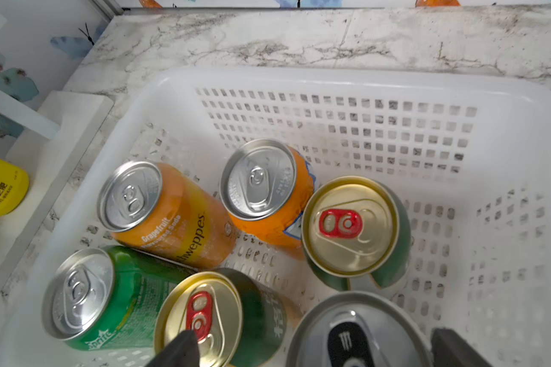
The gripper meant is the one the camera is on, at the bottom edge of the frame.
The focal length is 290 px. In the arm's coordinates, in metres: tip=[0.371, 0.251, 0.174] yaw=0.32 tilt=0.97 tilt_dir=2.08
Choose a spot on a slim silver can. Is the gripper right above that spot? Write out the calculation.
Slim silver can: pixel (359, 365)
Spot straight below the gripper: (318, 349)
Gap right in the image ≈ 0.014 m
Gap up in the image ≈ -0.005 m
Image right, in the arm's axes = (cos(yaw), sin(yaw)) = (cos(0.32), sin(0.32)) = (0.949, 0.315)
Image up, in the arm's axes = (-sin(yaw), cos(yaw)) = (-0.315, 0.949)
Move = gap right × image right + gap up × image up = 0.014 × (0.949, 0.315) + (-0.005) × (-0.315, 0.949) = (0.015, 0.000) m
New position = tip + move = (0.371, 0.251) + (0.015, 0.000) = (0.386, 0.251) m
Length of the move = √(0.015² + 0.000²) = 0.015 m
Lined up (within 0.02 m)? 0.015 < 0.02, so yes
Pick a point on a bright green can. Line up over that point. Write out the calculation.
Bright green can: pixel (95, 298)
Spot straight below the gripper: (318, 349)
Gap right in the image ≈ -0.153 m
Gap up in the image ≈ 0.024 m
Image right, in the arm's axes = (cos(yaw), sin(yaw)) = (cos(0.32), sin(0.32)) = (0.949, 0.315)
Image up, in the arm's axes = (-sin(yaw), cos(yaw)) = (-0.315, 0.949)
Move = gap right × image right + gap up × image up = -0.153 × (0.949, 0.315) + 0.024 × (-0.315, 0.949) = (-0.153, -0.025) m
New position = tip + move = (0.371, 0.251) + (-0.153, -0.025) = (0.218, 0.226) m
Length of the move = √((-0.153)² + (-0.025)²) = 0.155 m
Lined up before moving (within 0.02 m)? 0.155 ≥ 0.02, so no
